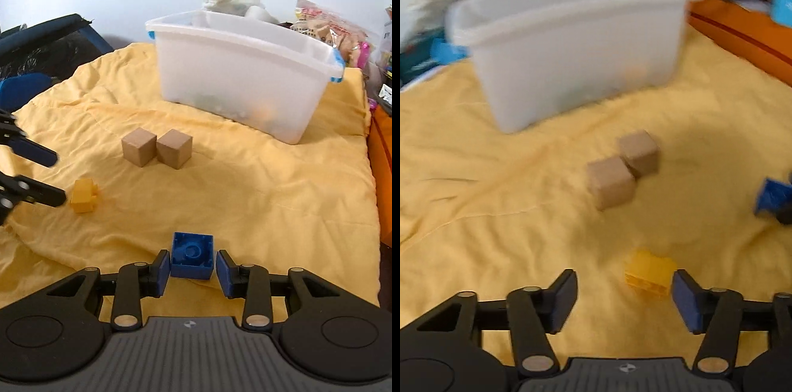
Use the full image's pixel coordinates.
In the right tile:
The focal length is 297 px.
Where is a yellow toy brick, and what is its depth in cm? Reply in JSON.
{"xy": [651, 275], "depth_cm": 18.5}
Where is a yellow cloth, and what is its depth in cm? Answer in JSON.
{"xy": [466, 205], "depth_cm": 23.4}
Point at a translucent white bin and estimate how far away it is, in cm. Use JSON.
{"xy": [565, 46], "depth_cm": 25.6}
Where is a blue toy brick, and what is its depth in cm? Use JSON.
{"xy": [774, 197], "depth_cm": 21.4}
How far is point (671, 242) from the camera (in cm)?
21.7
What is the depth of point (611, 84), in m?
0.32
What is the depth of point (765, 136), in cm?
28.3
